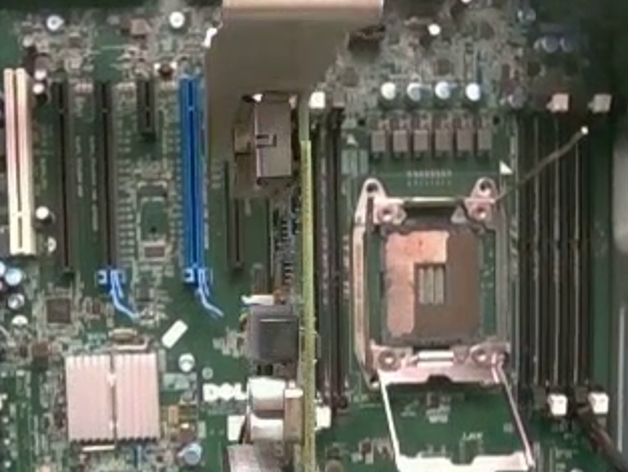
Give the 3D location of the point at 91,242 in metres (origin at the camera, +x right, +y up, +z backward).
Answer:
(-0.108, -0.003, -0.377)

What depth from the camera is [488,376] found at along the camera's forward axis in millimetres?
388

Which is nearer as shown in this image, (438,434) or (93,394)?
(93,394)

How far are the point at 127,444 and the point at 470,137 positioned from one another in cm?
22.4

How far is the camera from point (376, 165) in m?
0.400

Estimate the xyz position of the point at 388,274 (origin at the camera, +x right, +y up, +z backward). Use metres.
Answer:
(0.036, -0.019, -0.394)

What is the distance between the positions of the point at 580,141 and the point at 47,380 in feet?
0.939

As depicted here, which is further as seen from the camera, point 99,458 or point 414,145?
point 414,145

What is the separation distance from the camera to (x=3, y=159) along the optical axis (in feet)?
1.226

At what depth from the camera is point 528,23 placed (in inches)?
16.38

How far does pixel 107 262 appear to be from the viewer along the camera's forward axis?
1.211 ft

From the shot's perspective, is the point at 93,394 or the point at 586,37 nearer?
the point at 93,394

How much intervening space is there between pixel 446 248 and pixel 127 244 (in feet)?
0.511

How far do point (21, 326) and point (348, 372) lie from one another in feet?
0.531

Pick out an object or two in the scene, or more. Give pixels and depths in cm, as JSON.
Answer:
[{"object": "green motherboard", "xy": [123, 254], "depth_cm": 37.9}]

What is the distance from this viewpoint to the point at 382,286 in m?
0.394

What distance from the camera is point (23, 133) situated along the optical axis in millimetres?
364

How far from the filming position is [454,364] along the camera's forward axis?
39.0 cm
